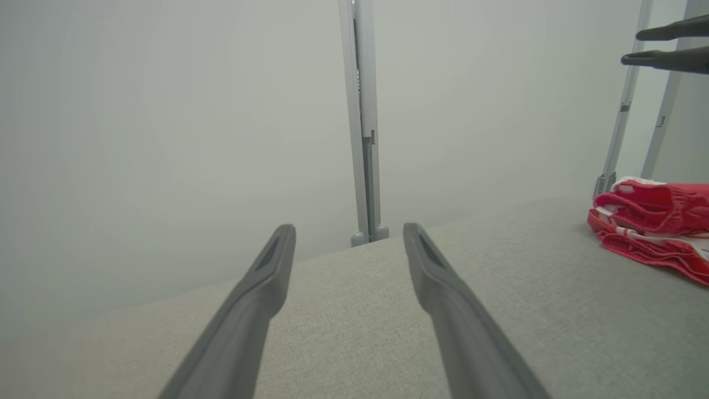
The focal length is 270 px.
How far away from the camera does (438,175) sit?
750 millimetres

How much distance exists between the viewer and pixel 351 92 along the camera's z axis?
0.603 metres

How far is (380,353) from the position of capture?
0.743 feet

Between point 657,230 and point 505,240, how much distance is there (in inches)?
6.62

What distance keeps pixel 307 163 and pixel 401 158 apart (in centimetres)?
24.2

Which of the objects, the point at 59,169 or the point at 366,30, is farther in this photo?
the point at 366,30

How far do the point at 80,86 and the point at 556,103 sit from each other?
44.01 inches

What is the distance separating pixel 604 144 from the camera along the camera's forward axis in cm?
91.5

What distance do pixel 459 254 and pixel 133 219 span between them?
580mm

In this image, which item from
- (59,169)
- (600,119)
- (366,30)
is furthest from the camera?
(600,119)

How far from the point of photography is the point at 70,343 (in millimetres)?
279

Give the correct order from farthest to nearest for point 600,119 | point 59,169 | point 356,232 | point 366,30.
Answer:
point 600,119, point 356,232, point 366,30, point 59,169

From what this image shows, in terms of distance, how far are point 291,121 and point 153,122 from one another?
9.74 inches

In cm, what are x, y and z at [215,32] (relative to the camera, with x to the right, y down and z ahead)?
(-24.4, -28.5, 47.4)

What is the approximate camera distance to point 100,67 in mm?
425

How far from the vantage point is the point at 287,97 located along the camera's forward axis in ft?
1.822

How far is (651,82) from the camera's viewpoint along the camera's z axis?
2.747 feet

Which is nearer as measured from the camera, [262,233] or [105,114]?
[105,114]

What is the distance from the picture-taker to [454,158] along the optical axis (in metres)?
0.748

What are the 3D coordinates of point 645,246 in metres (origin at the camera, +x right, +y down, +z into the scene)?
(0.348, 0.062, 0.311)

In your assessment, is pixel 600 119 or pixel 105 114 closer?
pixel 105 114

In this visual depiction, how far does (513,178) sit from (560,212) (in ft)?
1.320

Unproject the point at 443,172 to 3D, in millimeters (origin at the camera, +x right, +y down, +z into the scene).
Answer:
(247, -58, 752)
